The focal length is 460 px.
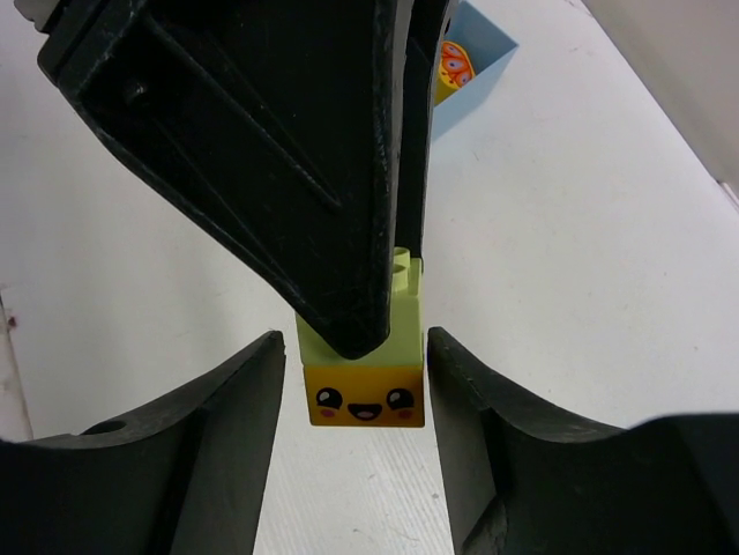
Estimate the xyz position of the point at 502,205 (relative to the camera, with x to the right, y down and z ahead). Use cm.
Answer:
(12.8, -7.4, 44.7)

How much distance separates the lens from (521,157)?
0.474 metres

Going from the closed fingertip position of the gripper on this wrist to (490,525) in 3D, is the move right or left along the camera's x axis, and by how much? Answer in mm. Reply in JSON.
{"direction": "right", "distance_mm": 23}

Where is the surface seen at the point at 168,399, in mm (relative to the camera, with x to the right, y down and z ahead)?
(-41, 24, 91)

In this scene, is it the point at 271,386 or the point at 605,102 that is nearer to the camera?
the point at 271,386

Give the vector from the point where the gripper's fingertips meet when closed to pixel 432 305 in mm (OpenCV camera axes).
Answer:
(57, 2, 244)

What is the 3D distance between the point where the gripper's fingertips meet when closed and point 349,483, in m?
0.221

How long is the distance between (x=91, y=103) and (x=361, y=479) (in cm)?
30.8

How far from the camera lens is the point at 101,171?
378 mm

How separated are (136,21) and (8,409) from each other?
0.331 m

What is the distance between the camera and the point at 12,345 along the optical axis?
0.318m

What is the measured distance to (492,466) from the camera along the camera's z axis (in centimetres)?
6.5

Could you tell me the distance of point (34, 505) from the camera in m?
0.044

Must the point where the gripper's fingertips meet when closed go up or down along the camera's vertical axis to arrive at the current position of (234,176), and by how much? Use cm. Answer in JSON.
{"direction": "up", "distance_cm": 4.1}

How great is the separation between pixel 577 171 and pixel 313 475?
39.8 cm

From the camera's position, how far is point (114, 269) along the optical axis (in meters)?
0.351

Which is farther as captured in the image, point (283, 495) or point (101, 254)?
point (101, 254)

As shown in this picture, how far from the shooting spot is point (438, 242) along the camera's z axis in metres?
0.417

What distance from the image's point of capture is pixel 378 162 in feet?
0.298

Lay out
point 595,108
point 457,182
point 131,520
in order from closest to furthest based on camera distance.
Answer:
1. point 131,520
2. point 457,182
3. point 595,108

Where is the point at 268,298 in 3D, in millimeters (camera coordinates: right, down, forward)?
(-83, 15, 367)

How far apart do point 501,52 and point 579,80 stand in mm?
155

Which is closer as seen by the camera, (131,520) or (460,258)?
(131,520)

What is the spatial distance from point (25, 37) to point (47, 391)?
32.5cm

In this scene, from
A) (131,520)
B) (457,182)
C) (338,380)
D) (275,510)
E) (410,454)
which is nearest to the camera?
(131,520)

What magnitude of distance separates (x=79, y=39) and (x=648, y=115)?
0.619 m

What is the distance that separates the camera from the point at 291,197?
0.314ft
